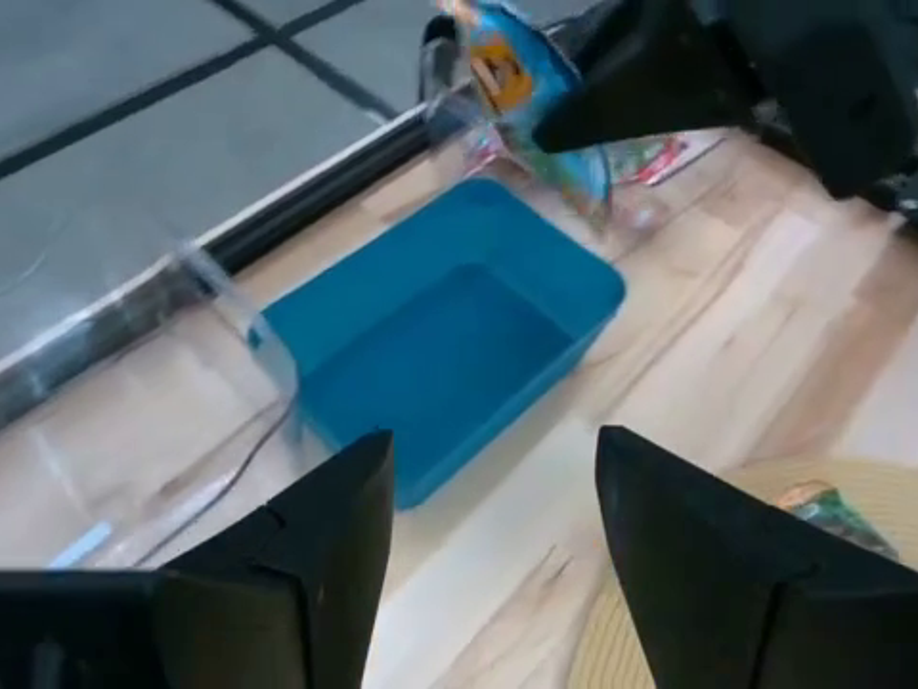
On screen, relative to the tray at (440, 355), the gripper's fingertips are lower.
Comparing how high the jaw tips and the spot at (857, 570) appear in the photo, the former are higher.
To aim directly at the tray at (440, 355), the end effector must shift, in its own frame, down.
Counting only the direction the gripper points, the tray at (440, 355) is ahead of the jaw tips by 0.28 meters.
